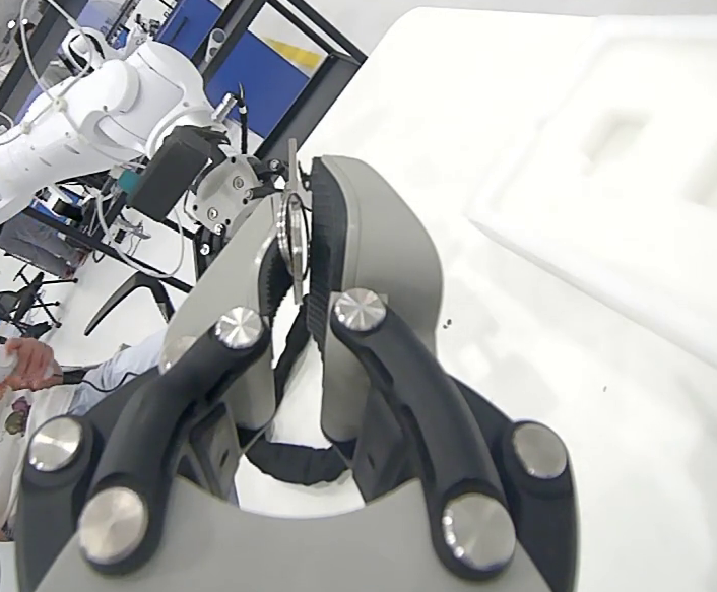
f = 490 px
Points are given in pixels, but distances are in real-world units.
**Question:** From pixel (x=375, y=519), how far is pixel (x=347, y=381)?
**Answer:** 3.0 cm

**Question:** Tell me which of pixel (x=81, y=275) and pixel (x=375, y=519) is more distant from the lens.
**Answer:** Pixel (x=81, y=275)

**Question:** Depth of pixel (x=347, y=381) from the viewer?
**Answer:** 9.6 cm

